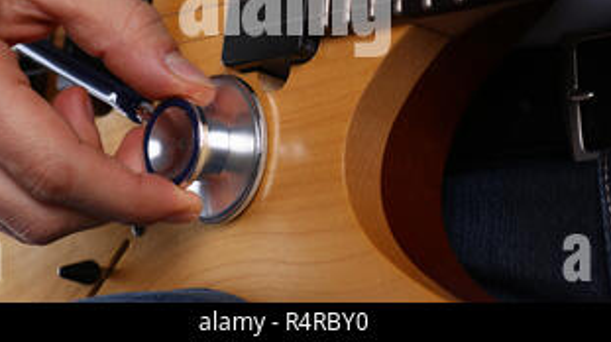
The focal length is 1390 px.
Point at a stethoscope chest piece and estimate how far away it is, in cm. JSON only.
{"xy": [211, 148], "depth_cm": 49.8}
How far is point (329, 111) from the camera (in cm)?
48.7
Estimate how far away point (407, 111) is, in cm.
50.2
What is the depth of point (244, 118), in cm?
50.5
